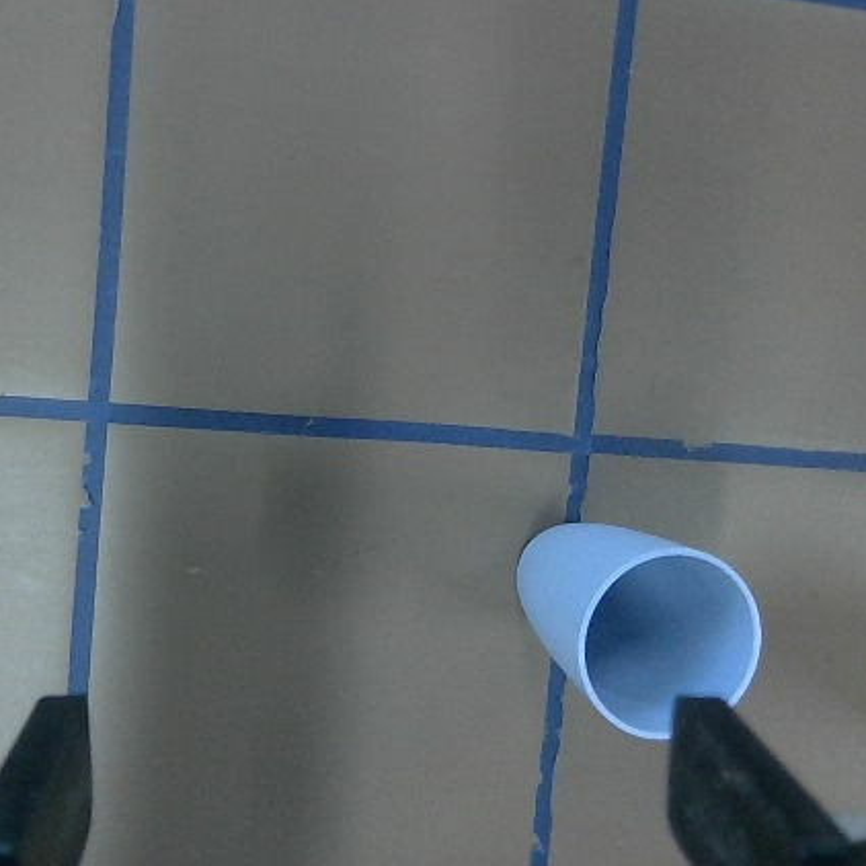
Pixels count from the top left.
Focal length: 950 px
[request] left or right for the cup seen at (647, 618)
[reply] right
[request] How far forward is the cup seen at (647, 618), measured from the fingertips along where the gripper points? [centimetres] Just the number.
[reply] 29.2
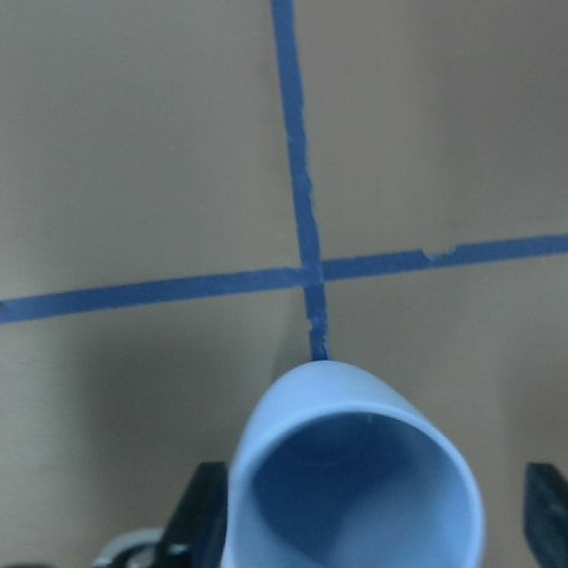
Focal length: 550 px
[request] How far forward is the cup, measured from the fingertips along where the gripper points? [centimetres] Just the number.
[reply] 9.1
